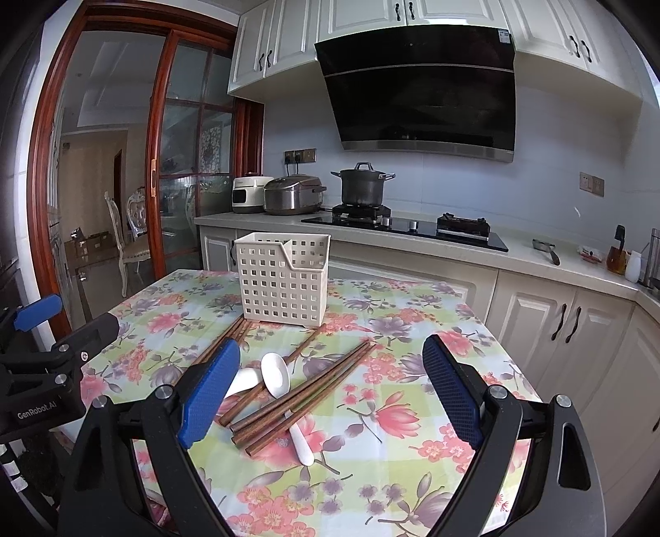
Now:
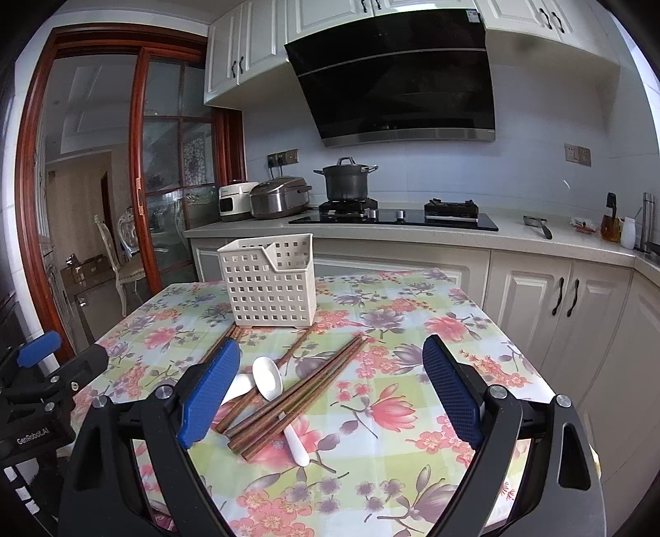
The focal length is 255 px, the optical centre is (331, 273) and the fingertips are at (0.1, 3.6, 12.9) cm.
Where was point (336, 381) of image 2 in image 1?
[343, 383]
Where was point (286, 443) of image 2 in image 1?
[291, 441]
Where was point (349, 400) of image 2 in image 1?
[355, 403]
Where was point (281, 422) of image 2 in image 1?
[287, 420]
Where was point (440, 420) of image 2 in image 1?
[442, 430]
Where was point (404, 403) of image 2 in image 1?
[408, 411]
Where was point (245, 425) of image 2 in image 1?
[250, 420]
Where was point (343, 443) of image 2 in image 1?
[348, 446]
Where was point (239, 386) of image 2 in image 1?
[244, 380]
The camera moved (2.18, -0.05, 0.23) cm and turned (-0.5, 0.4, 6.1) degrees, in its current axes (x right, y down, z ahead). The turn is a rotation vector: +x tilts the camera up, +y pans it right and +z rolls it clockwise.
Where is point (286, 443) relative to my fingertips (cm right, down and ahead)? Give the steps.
In image 1: (291, 441)
Lens distortion: too large to triangulate
Depth ≈ 21.4 cm
Right of the camera ≈ -4.5 cm
Down from the camera ≈ 17.3 cm
From the fingertips = (right, down, depth) - fingertips = (-4.5, 17.3, 21.4) - (0.1, 3.6, 12.9) = (-4.6, 13.7, 8.5) cm
Between the fingers? no
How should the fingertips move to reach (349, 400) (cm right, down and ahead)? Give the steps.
In image 1: (355, 403)
Lens distortion: too large to triangulate
Depth ≈ 27.1 cm
Right of the camera ≈ 2.1 cm
Down from the camera ≈ 14.8 cm
From the fingertips = (right, down, depth) - fingertips = (2.1, 14.8, 27.1) - (0.1, 3.6, 12.9) = (2.0, 11.2, 14.2) cm
Between the fingers? no
